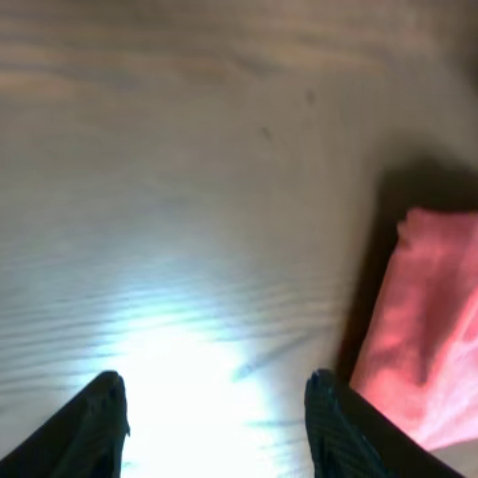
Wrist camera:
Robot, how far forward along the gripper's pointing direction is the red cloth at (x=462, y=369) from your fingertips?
Close to 14.0 cm.
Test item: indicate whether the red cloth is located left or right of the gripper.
Right.
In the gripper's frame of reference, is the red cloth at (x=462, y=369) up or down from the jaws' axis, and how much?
The gripper should go 12.4 cm down.
